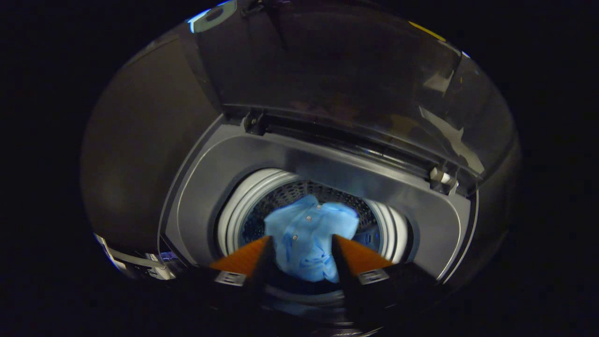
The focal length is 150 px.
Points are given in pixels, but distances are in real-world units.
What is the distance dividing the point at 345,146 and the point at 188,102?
232 mm

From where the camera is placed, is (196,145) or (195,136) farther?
(195,136)

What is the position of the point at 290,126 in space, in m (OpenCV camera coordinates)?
(-0.014, -0.064, 0.168)

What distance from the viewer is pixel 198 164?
163 millimetres

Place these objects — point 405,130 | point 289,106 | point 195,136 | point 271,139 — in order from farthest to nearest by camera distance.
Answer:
point 195,136, point 271,139, point 289,106, point 405,130

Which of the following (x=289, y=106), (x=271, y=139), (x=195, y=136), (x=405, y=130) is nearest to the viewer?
(x=405, y=130)

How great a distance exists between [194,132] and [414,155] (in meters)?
0.299

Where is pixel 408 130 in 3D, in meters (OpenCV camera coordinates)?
(0.100, -0.048, 0.115)

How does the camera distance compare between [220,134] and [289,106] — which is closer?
[289,106]

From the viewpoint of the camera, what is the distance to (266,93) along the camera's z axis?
0.136m

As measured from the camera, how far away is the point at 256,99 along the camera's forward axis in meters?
0.147

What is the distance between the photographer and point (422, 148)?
0.398 feet

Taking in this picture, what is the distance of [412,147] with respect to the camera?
0.127 metres

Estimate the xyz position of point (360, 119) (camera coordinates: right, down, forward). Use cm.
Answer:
(5.4, -6.0, 12.9)

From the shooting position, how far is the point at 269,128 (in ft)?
0.569

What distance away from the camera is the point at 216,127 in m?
0.180

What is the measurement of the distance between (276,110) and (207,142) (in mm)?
108

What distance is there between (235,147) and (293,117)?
0.286 ft

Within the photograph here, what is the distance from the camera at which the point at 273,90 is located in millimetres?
131

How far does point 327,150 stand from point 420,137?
10.0cm

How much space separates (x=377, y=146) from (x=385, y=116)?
4.3 cm

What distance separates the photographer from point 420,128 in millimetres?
106

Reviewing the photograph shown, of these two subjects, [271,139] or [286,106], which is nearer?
[286,106]
